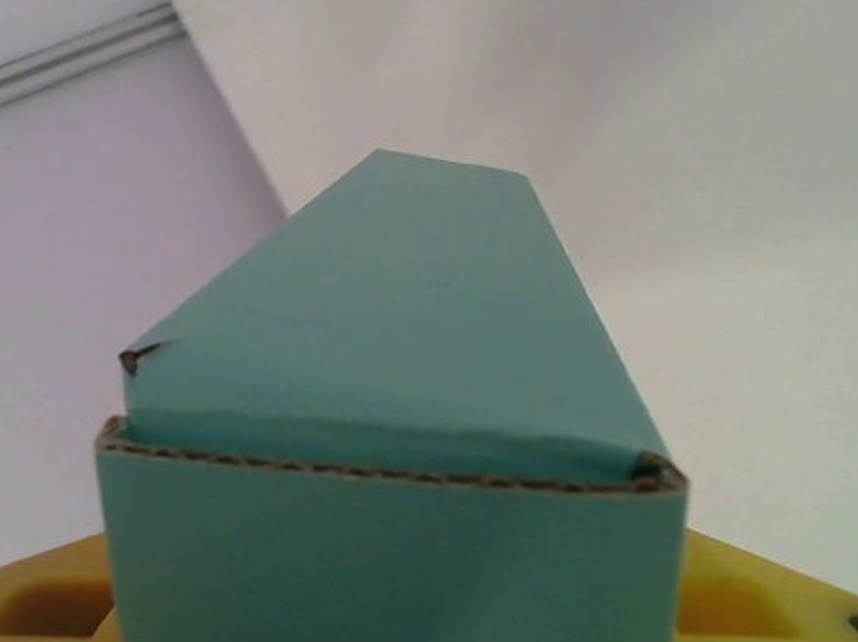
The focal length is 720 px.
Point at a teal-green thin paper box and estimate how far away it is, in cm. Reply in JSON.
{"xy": [394, 492], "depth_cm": 4.8}
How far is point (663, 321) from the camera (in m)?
0.276
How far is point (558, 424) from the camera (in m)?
0.052
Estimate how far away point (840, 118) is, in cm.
17.5
